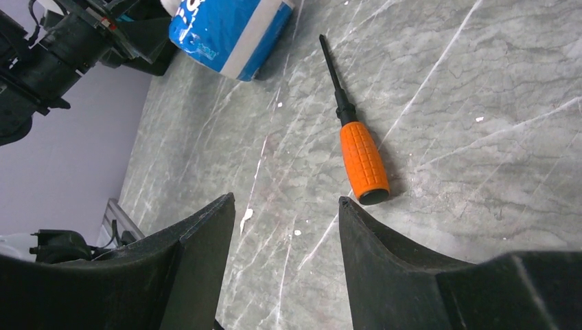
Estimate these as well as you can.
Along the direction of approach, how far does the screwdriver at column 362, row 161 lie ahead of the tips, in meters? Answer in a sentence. The forward distance from the fingertips along the approach axis to the screwdriver at column 362, row 161 is 0.056 m.
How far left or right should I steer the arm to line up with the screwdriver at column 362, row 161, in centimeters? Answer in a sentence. The sideways correction needed to align the end effector with the screwdriver at column 362, row 161 is 5.3 cm to the right.
